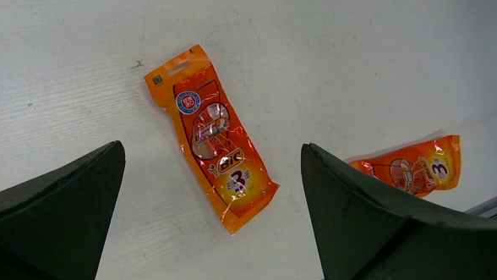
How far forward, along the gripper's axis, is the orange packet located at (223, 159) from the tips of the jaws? Around 9.6 cm forward.
